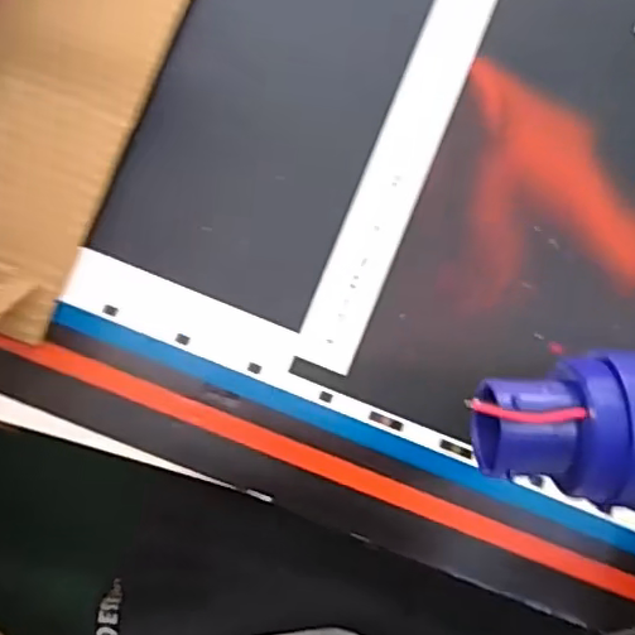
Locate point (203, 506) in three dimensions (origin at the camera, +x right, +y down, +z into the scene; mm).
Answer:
(-72, 121, 473)

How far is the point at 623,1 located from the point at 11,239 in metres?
0.30

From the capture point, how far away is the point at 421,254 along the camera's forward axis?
321mm

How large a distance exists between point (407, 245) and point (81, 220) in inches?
5.51

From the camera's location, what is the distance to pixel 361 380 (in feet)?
1.02

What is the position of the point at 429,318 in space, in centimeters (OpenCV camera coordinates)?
(5.0, 0.0, 31.7)

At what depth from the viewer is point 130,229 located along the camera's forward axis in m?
0.32

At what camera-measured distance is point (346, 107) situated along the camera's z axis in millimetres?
325

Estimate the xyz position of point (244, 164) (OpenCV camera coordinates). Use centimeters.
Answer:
(-3.2, -6.8, 32.2)

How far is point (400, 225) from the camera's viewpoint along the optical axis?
321 millimetres

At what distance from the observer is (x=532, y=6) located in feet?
1.09

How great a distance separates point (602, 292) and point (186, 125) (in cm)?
19.9

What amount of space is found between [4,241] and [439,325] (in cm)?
18.6

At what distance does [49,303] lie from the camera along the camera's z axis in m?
0.31

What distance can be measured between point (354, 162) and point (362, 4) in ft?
0.25

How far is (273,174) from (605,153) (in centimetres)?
15.2

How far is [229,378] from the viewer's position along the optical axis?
0.31 meters

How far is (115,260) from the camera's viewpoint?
314 millimetres
